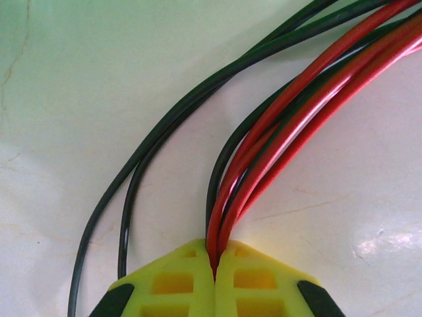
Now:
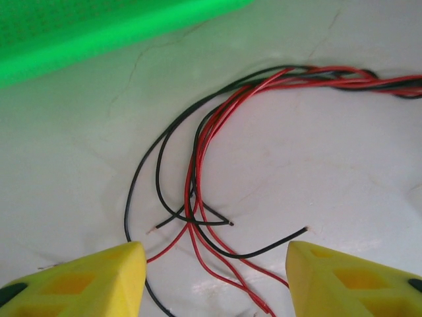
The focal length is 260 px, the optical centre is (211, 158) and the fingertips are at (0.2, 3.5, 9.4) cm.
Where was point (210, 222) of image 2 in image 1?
out of view
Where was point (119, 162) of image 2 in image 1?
[48, 221]
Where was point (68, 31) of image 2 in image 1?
out of view
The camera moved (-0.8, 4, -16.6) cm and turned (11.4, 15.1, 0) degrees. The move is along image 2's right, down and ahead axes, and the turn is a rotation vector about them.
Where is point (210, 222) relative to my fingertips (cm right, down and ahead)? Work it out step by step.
Match in image 1: out of view, so can't triangulate
Depth by eye ≈ 24.0 cm
Right of the camera = (x − centre x) × depth ÷ focal length = (210 − 211) × 24.0 ÷ 260 = -0.1 cm
Down from the camera = (y − centre y) × depth ÷ focal length = (222 − 158) × 24.0 ÷ 260 = 5.9 cm
Offset = (right, down, depth) − fingertips = (-0.1, 5.9, 24.0) − (0.2, 3.5, 9.4) = (-0.3, 2.4, 14.6) cm
Between the fingers? no
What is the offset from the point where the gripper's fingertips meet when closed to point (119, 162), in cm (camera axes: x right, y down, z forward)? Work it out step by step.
Match in image 1: (48, 221)
Lens distortion: small
With the camera's turn undone = (48, 221) rotated by (-11.4, -15.1, 0) degrees = (-92, 305)
Parallax in x = -92 − 119 = -211 px
Pixels from centre = -92 − 211 = -303 px
Depth = (focal length × move right − pixels from centre × move ahead) ÷ parallax = (260 × (-0.8) − (-303) × (-16.6)) ÷ (-211) = (-208 − 5029.8) ÷ (-211) = -5237.8 ÷ (-211) = 24.8 cm
Right of the camera = (x − centre x) × depth ÷ focal length = (119 − 211) × 24.8 ÷ 260 = -8.8 cm
Down from the camera = (y − centre y) × depth ÷ focal length = (162 − 158) × 24.8 ÷ 260 = 0.4 cm
Offset = (right, down, depth) − fingertips = (-8.8, 0.4, 24.8) − (0.2, 3.5, 9.4) = (-9.0, -3.1, 15.4) cm
Between the fingers? no
